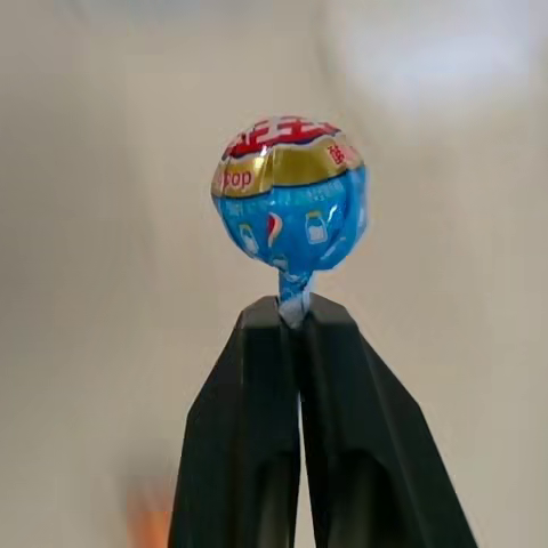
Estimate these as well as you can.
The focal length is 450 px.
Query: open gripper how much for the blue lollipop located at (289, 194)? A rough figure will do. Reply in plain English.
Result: The real-world width of the blue lollipop located at (289, 194) is close to 3 cm.
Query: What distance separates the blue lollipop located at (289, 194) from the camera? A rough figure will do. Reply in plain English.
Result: The z-distance from the camera to the blue lollipop located at (289, 194) is 8 cm.
